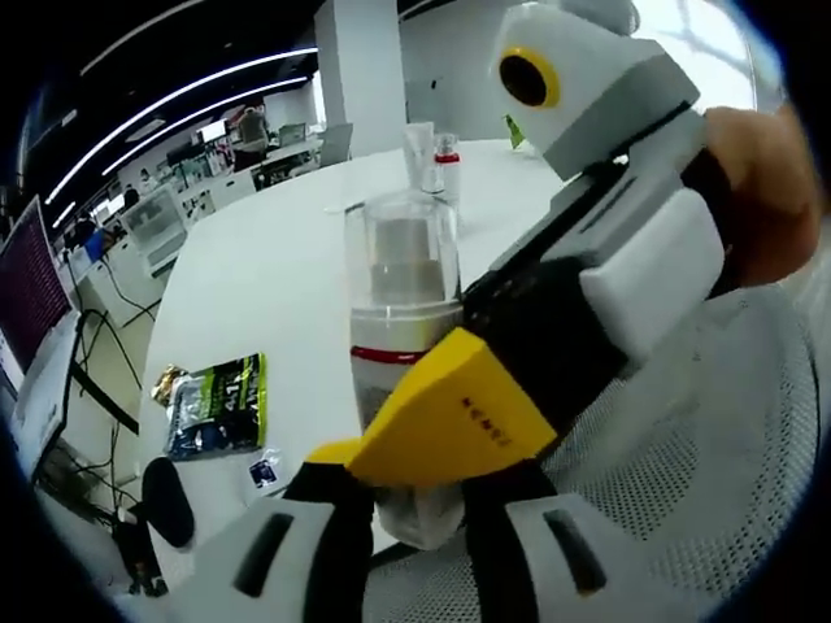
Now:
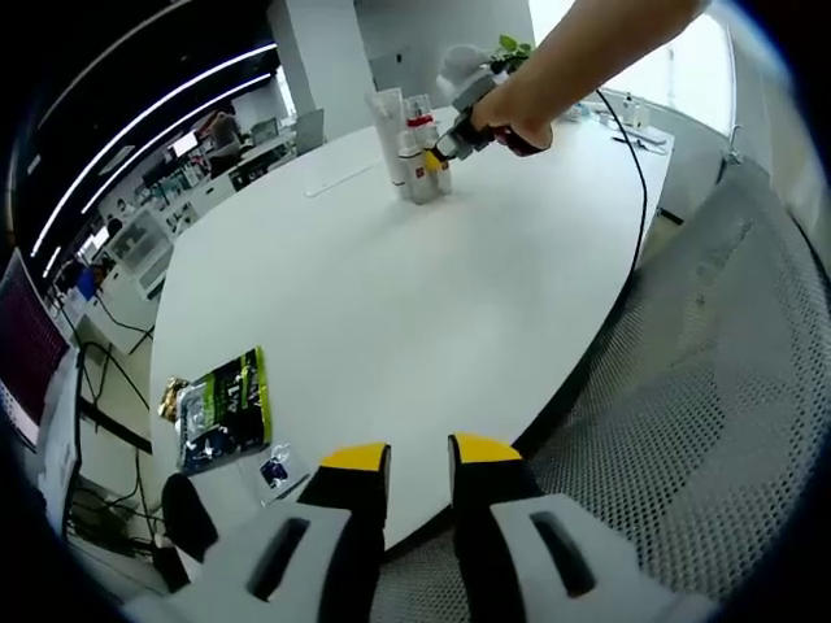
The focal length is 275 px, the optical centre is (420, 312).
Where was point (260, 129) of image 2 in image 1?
[288, 130]
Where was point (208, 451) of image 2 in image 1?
[198, 442]
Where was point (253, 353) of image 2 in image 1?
[257, 358]
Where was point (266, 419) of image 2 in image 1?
[262, 423]
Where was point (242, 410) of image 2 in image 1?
[238, 410]
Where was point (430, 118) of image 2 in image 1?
[457, 158]
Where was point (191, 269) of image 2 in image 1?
[203, 260]
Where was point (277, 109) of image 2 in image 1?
[307, 114]
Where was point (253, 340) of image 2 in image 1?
[256, 344]
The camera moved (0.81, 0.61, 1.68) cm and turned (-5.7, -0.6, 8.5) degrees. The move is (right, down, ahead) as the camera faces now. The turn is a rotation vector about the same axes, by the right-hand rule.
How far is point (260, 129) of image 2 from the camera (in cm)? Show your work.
Match in image 1: (288, 130)
Lens distortion: too large to triangulate
Estimated depth ~ 258.0 cm
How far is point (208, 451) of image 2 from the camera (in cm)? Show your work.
Match in image 1: (198, 442)
Lens distortion: too large to triangulate
Estimated depth ~ 18.7 cm
